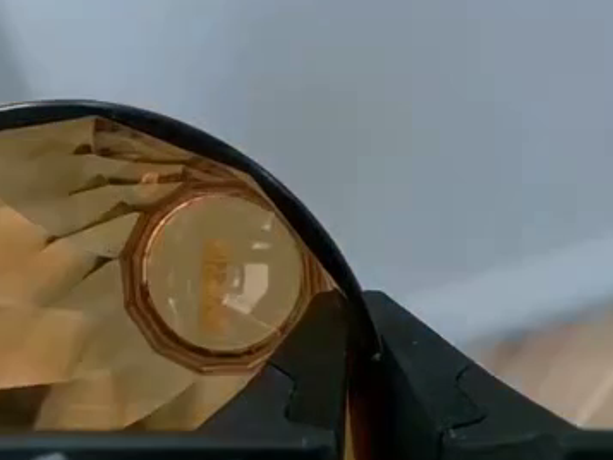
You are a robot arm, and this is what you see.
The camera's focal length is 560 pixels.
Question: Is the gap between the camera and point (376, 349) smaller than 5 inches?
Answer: Yes.

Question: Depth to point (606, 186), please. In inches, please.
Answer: 9.5

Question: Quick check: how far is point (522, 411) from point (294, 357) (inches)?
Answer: 1.2

